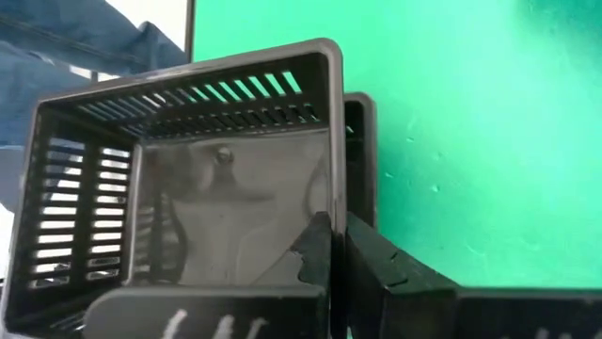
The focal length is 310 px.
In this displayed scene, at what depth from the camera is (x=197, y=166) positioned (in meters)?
0.188

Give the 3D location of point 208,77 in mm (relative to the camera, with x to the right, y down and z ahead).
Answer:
(-40, -40, 130)

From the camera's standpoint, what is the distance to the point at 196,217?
0.601 feet

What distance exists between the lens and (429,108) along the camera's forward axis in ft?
0.610

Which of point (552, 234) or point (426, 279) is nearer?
point (426, 279)

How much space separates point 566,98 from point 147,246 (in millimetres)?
256

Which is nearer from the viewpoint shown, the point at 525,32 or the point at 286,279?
the point at 286,279

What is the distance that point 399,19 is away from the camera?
0.198 m

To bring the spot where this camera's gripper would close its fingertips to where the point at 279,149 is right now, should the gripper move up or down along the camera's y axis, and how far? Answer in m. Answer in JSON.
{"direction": "up", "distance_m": 0.031}

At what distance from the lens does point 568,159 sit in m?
0.158

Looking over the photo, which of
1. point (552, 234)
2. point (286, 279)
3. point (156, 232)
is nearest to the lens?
point (286, 279)

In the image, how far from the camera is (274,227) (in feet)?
0.542

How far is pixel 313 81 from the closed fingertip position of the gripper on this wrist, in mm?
59

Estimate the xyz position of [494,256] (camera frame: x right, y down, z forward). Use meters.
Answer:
(0.108, 0.047, 0.168)

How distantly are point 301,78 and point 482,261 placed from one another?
0.468ft

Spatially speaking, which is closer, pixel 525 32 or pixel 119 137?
pixel 525 32

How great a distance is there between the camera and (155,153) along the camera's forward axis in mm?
202

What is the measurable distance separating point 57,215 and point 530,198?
258 millimetres

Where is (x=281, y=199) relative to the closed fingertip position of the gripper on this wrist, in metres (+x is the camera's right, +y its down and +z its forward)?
(-0.021, -0.004, 0.057)

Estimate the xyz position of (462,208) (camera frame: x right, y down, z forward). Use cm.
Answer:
(9.3, 2.1, 17.5)

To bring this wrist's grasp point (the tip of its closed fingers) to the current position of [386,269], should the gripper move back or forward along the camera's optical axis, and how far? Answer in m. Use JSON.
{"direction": "back", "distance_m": 0.045}

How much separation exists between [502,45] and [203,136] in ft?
0.600

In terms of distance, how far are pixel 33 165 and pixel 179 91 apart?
0.293 ft

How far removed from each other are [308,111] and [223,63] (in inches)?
1.90

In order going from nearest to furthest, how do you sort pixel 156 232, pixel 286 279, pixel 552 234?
pixel 286 279, pixel 552 234, pixel 156 232

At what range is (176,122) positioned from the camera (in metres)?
0.175

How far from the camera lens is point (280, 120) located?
162 millimetres
